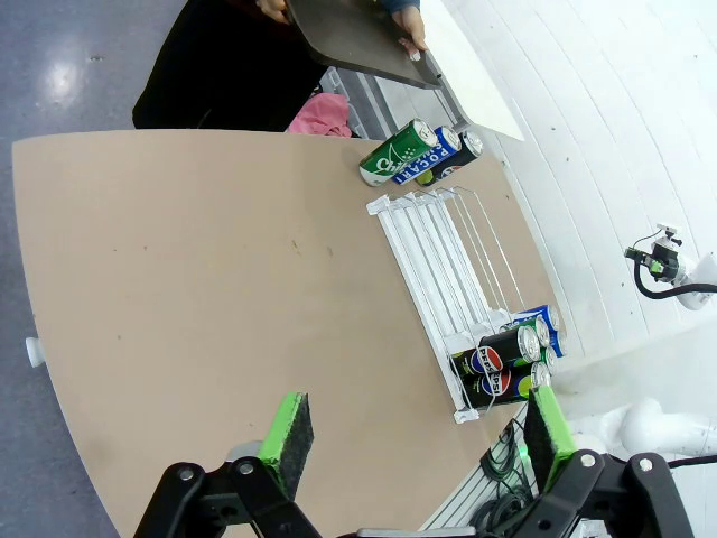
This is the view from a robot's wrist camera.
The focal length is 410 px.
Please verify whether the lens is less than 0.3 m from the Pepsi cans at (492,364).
no
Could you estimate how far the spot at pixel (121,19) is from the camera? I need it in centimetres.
133.9 cm
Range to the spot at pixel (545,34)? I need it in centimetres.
173.8 cm
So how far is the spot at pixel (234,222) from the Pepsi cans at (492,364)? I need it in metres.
0.410 m
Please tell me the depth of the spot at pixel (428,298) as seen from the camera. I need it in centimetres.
65.1 cm
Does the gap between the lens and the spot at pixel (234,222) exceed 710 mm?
no
